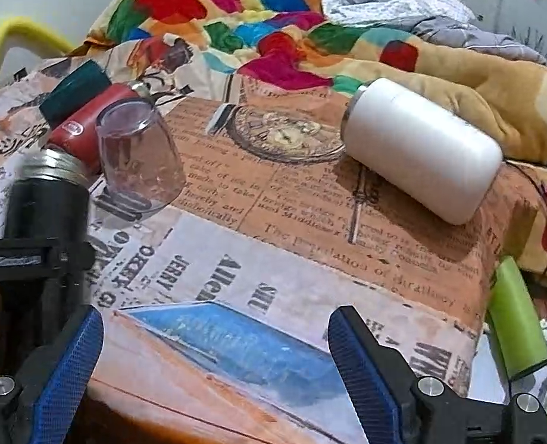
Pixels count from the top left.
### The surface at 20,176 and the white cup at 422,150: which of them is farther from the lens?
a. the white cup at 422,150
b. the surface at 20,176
a

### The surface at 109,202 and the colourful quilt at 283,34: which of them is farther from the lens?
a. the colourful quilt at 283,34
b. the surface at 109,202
a

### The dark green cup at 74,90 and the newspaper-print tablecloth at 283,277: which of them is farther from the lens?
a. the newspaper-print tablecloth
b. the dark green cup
b

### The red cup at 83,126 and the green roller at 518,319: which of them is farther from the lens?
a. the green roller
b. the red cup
a

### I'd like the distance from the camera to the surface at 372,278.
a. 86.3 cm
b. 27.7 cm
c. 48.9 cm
b

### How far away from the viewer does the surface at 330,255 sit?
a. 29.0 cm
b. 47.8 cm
a

